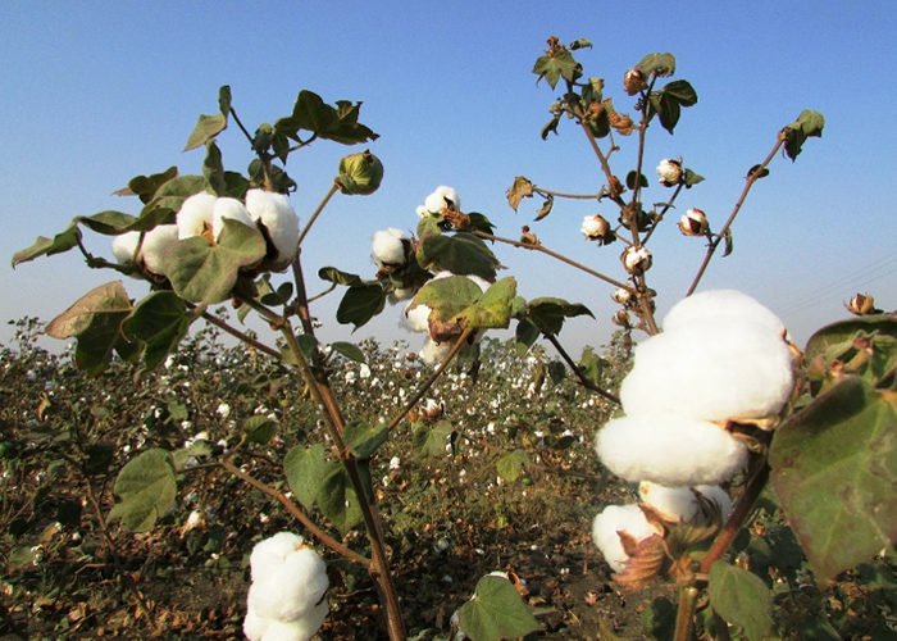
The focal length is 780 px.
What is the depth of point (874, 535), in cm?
30.8
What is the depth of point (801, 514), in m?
0.321
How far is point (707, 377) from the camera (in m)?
0.370
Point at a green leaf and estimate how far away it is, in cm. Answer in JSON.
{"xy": [213, 262], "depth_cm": 49.8}
